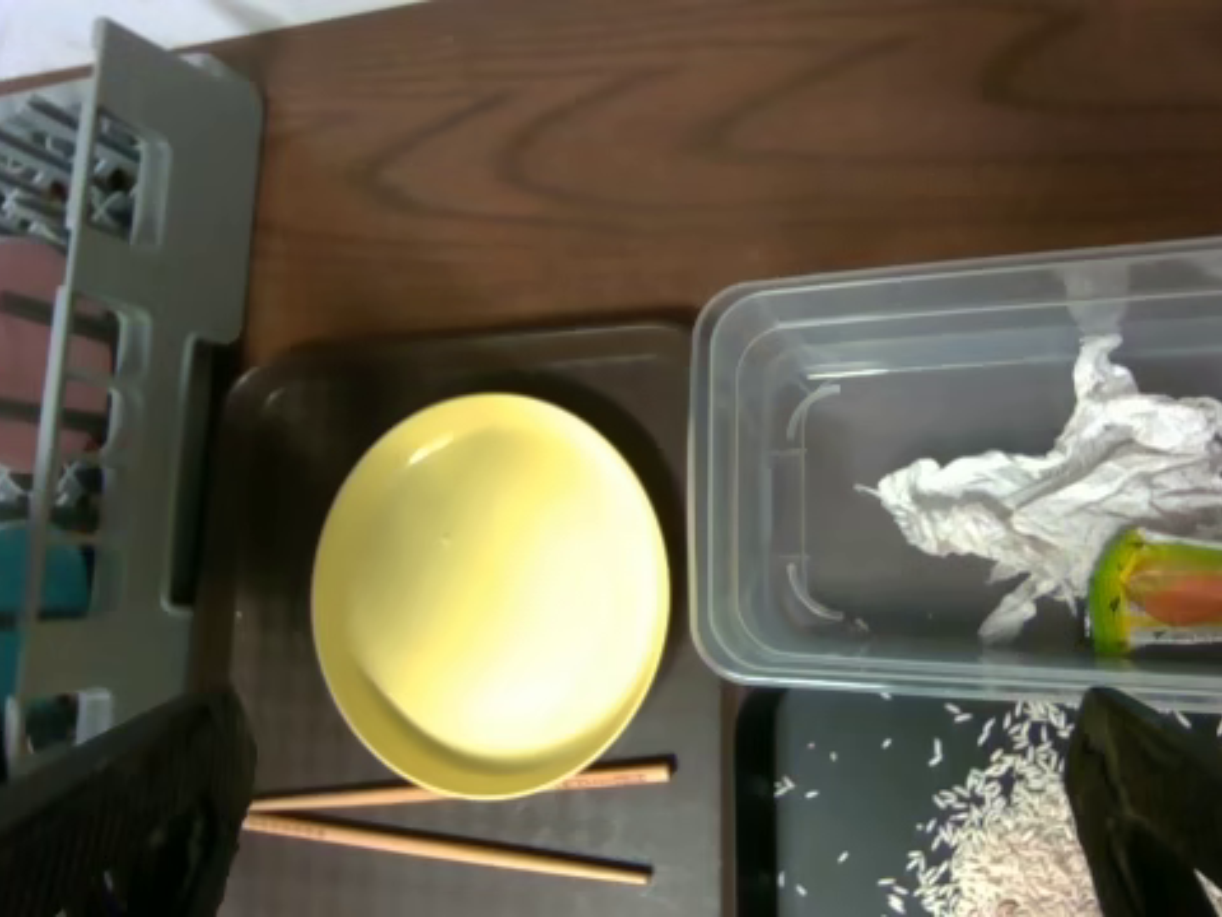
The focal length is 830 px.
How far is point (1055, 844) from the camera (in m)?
0.313
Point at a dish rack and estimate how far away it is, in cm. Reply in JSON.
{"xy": [100, 164], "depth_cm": 41.6}
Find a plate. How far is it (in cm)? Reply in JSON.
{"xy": [490, 571], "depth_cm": 40.4}
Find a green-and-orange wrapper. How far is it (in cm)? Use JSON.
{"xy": [1185, 589], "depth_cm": 28.7}
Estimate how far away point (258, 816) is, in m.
0.425
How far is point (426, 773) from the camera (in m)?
0.387
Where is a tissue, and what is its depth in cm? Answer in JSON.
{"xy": [1179, 467], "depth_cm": 29.6}
